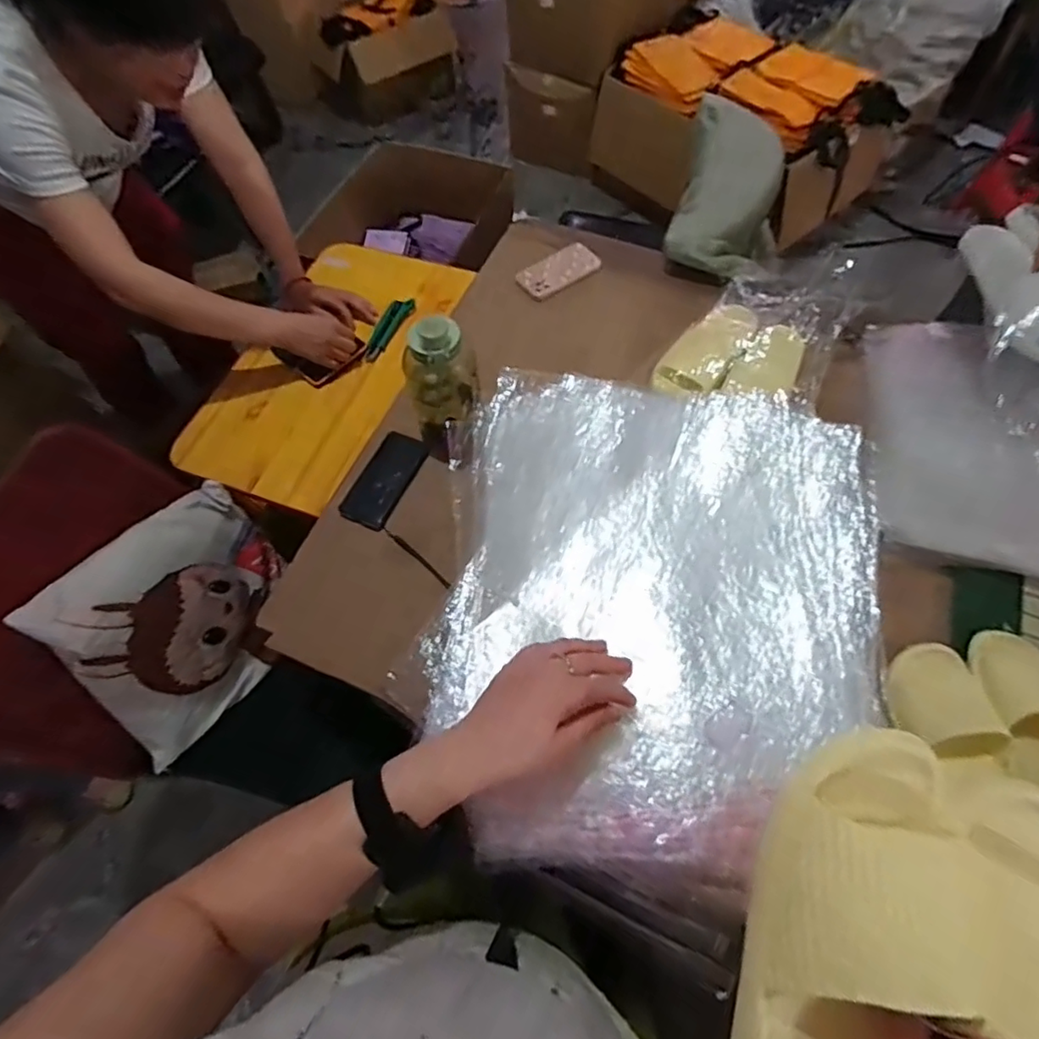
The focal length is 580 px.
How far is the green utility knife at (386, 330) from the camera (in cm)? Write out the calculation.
Edge pixels: (412, 298), (365, 360)
Physical size parallel to the image plane ≈ 14.7 cm
Size in pixels = √((412 − 365)² + (360 − 298)²) = 78 px
Distance from the camera = focal length × physical size ÷ size in pixels = 580 × 14.7 ÷ 78 = 109.3 cm
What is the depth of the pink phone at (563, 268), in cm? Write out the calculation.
Edge pixels: (523, 290), (594, 252)
Physical size parallel to the image plane ≈ 15.5 cm
Size in pixels = √((594 − 523)² + (290 − 252)²) = 81 px
Distance from the camera = focal length × physical size ÷ size in pixels = 580 × 15.5 ÷ 81 = 111.0 cm
